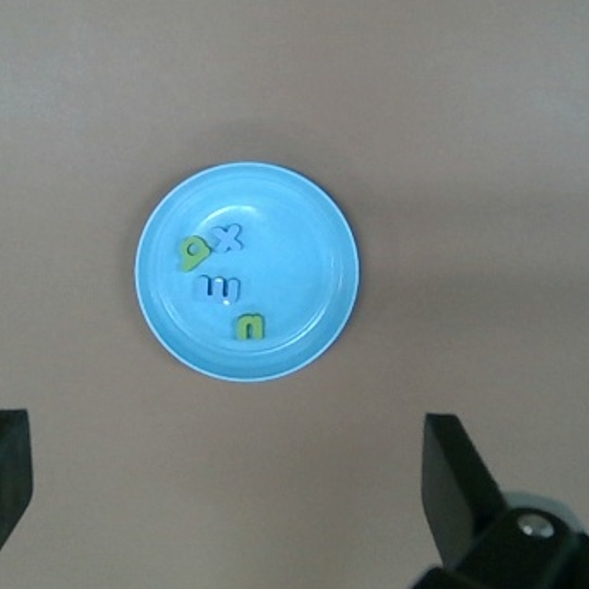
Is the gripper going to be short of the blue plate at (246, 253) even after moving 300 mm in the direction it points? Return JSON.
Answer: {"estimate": true}
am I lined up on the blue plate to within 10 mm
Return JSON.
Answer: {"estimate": false}
